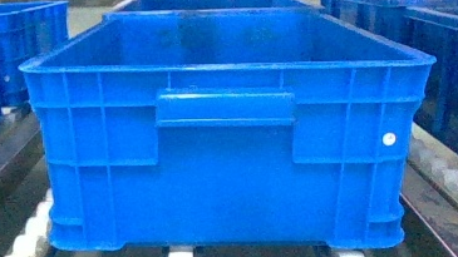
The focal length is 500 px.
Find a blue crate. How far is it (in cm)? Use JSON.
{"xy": [220, 129], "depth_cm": 38.8}
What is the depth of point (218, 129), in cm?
38.8
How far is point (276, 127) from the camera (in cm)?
38.7
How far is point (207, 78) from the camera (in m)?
0.371
